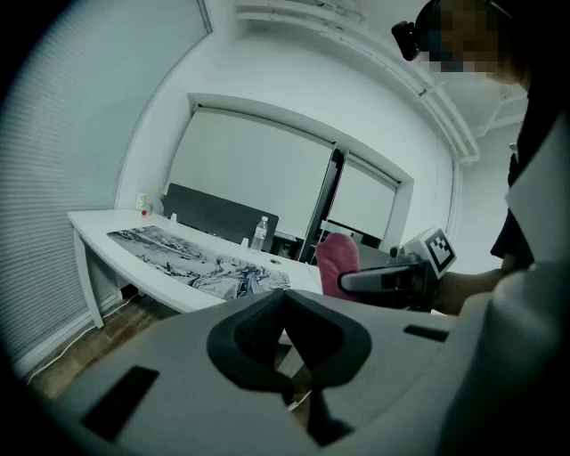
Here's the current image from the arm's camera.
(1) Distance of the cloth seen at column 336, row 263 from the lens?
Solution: approx. 18.6 centimetres
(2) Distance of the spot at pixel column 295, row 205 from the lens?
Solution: approx. 104.2 centimetres
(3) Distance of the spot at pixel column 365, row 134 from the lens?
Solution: approx. 89.0 centimetres
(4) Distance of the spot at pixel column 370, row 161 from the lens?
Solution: approx. 108.7 centimetres
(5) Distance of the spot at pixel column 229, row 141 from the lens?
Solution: approx. 91.3 centimetres
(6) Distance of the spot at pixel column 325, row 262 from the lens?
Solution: approx. 19.3 centimetres
